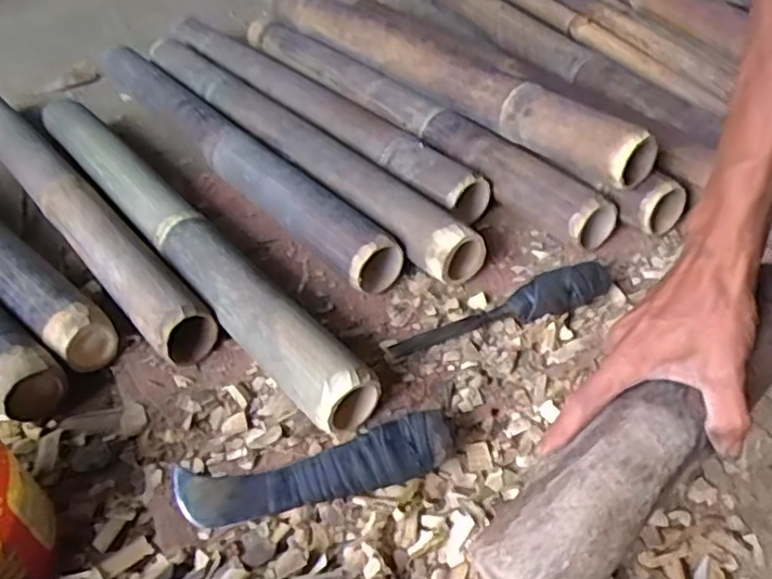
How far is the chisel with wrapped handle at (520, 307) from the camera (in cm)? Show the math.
Edges: (386, 348), (612, 283)
True size ≈ 20.5 cm
Size in the image = √((612 - 386)² + (348 - 283)²) = 235 px
Focal length ≈ 700 px
Depth = focal length · true size / size in the image = 700 · 20.5 / 235 = 61.1 cm
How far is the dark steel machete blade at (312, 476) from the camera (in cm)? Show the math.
Edges: (175, 501), (454, 437)
True size ≈ 21.0 cm
Size in the image = √((454 - 175)² + (501 - 437)²) = 286 px
Depth = focal length · true size / size in the image = 700 · 21.0 / 286 = 51.4 cm
